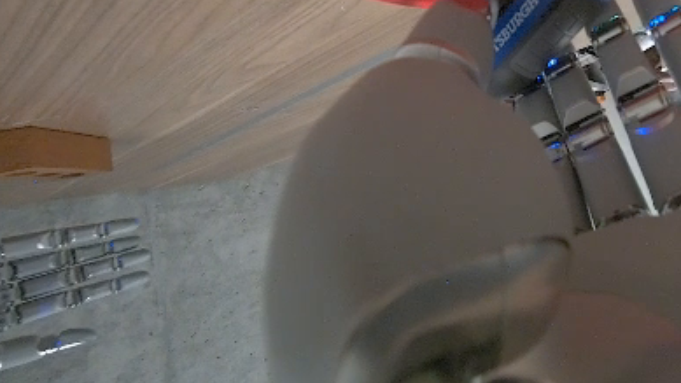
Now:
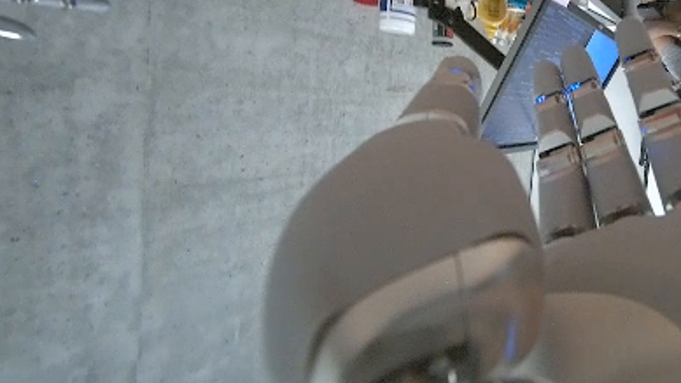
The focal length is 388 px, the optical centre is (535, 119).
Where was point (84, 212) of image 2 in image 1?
out of view
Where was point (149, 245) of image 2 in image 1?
out of view
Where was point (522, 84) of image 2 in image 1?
hidden
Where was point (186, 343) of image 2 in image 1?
out of view
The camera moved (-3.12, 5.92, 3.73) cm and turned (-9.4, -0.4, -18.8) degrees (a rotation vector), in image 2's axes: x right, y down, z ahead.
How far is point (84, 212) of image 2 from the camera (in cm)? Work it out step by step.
In image 1: out of view, so can't triangulate
Depth by eye ≈ 78.7 cm
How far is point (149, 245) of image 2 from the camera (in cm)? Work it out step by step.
In image 1: out of view, so can't triangulate
Depth by eye ≈ 88.3 cm
